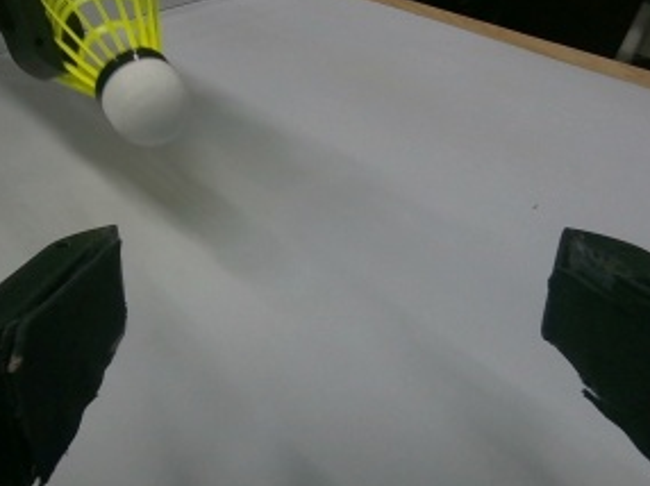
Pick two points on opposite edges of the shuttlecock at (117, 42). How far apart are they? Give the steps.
Actual span ≈ 3.4 cm
Opposite edges: (61, 56), (161, 32)
Span in pixels = √((161 − 61)² + (56 − 32)²) = 103 px
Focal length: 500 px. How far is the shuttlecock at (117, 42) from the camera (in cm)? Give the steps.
Distance from the camera = focal length × actual span ÷ span in pixels = 500 × 3.4 ÷ 103 = 16.5 cm
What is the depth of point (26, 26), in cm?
15.9
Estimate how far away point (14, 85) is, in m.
0.30
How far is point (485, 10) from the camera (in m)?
1.17
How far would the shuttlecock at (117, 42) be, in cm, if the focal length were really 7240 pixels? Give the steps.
Distance from the camera = focal length × actual span ÷ span in pixels = 7240 × 3.4 ÷ 103 = 239.0 cm
